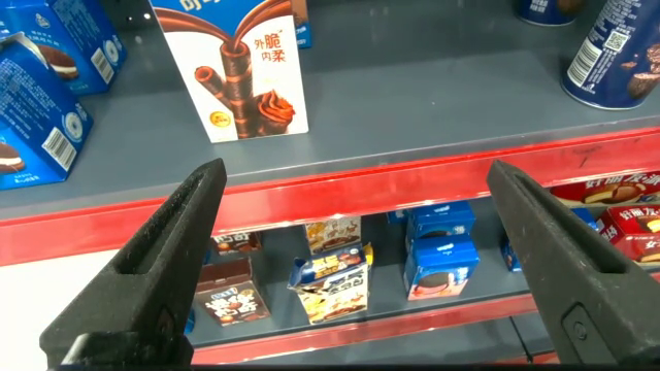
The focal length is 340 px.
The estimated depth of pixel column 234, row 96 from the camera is 24.0 centimeters.
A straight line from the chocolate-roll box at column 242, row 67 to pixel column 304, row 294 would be 33.2 centimeters long.
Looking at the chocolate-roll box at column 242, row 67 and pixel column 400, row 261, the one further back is pixel column 400, row 261.
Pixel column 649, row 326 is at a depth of 6.5 centimeters.
